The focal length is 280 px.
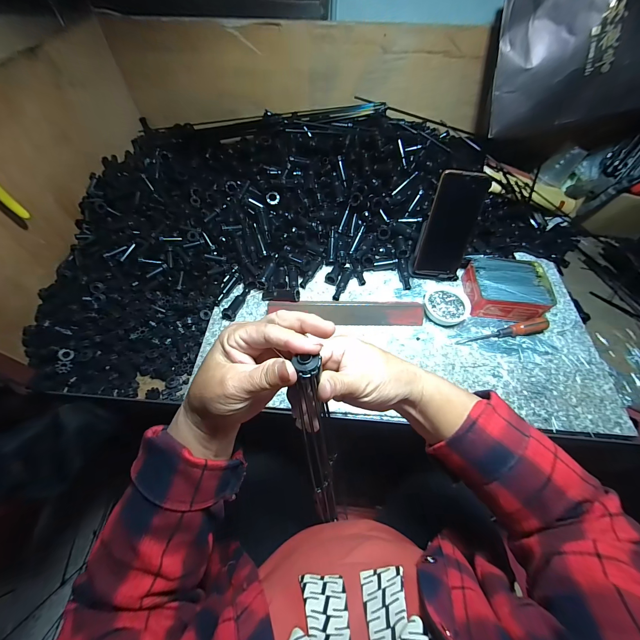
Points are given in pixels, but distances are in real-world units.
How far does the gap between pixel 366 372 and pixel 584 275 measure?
63.4 cm

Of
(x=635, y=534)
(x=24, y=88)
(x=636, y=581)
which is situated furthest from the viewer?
(x=24, y=88)

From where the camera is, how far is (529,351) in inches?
18.09

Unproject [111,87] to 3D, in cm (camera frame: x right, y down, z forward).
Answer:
(-42.4, -47.4, 57.5)

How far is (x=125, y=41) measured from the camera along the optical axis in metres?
0.545

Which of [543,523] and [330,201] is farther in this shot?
[330,201]

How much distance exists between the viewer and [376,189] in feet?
1.898

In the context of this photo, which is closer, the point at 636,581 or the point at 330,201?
the point at 636,581

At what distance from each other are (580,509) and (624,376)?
355mm

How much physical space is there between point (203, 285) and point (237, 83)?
17.30 inches

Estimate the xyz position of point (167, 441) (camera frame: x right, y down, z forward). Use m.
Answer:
(-0.127, 0.101, 0.236)

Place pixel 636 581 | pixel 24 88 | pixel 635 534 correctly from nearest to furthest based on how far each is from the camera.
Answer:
pixel 636 581 → pixel 635 534 → pixel 24 88

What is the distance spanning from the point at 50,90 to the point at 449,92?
707 mm

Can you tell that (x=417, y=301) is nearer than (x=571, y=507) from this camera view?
No

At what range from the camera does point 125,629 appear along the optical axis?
214mm

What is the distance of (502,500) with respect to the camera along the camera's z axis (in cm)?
26.4

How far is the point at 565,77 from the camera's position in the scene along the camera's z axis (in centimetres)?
45.8

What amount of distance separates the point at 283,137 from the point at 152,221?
0.318 metres

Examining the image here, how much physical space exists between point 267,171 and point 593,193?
653mm

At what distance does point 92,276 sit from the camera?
46.2 cm

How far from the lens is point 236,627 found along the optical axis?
8.57 inches

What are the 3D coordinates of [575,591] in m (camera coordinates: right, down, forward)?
(0.186, 0.198, 0.206)

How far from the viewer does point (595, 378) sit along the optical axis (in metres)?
0.436
